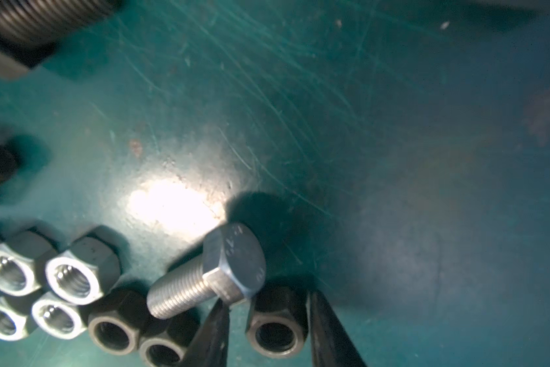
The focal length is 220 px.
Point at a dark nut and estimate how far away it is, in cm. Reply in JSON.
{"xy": [276, 330], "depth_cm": 9.0}
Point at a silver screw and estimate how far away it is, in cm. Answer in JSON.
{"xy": [224, 272], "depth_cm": 7.0}
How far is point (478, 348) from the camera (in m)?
0.10
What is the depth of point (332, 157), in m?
0.08
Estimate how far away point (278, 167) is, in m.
0.08
